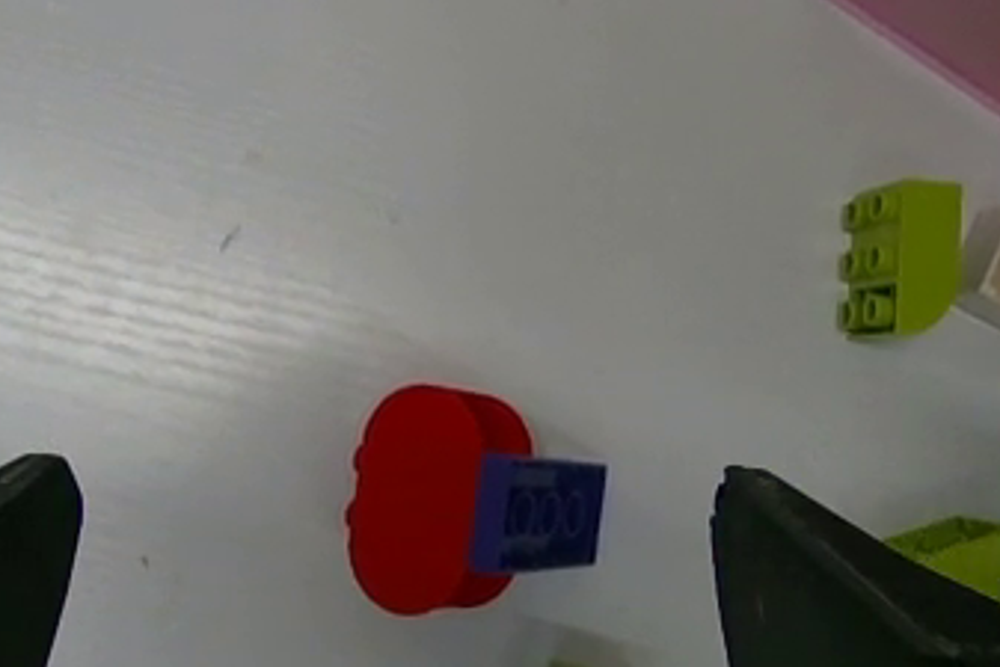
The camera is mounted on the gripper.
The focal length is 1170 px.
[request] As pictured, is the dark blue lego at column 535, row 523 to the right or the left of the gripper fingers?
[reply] right
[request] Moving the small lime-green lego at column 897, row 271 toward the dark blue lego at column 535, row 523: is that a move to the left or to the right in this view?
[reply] left
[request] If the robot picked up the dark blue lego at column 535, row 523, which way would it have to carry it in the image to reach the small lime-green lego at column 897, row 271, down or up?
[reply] up
